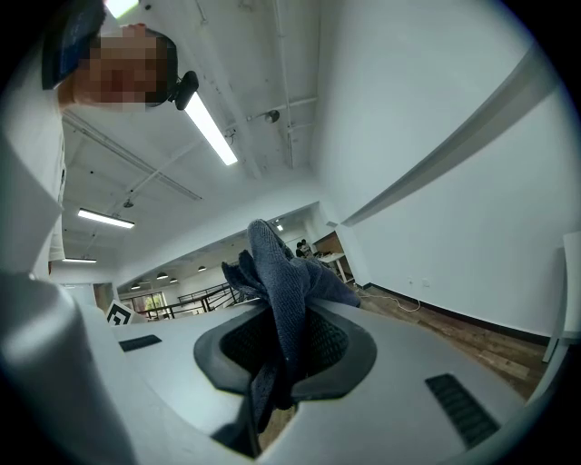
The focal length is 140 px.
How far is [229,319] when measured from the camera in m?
0.07

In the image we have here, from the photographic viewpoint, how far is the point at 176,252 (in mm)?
3045

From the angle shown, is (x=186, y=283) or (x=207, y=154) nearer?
(x=207, y=154)

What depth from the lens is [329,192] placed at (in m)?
2.75

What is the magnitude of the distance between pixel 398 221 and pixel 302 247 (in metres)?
4.08

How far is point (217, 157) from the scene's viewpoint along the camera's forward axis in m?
2.27

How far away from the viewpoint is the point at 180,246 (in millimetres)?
3066

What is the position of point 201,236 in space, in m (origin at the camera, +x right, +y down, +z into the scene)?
(-2.152, 0.133, 3.094)

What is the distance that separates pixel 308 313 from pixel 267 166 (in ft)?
11.63

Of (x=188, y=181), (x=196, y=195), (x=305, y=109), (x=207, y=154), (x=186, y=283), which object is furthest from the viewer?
(x=186, y=283)

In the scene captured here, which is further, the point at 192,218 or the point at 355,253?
the point at 192,218

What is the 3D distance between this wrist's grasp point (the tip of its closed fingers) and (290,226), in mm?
5319

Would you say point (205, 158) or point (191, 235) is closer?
point (205, 158)

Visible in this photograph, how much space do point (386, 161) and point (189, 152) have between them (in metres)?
2.81

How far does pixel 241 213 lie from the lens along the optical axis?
3135 millimetres

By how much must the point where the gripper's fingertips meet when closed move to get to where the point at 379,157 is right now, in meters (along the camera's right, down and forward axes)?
(0.887, -0.770, 0.993)

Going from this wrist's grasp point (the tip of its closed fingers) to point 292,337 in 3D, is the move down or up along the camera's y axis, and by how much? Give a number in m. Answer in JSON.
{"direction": "down", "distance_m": 0.019}

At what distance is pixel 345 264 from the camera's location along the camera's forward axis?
12.134 feet

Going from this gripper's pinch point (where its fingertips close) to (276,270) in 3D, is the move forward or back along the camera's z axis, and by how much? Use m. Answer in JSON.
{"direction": "back", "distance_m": 0.024}

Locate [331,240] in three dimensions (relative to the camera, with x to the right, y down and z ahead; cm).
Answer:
(141.0, 29.2, 433.8)

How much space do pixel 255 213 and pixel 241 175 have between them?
1.03 meters

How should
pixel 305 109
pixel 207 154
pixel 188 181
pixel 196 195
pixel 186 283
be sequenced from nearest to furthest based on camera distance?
pixel 305 109 < pixel 207 154 < pixel 188 181 < pixel 196 195 < pixel 186 283

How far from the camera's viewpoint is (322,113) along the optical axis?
1623 mm

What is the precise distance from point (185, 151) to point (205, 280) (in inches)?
167.67

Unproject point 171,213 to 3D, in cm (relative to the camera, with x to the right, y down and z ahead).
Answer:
(-329.1, -48.8, 315.4)

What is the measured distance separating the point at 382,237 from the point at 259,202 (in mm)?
2605

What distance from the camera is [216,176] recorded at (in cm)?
276.8
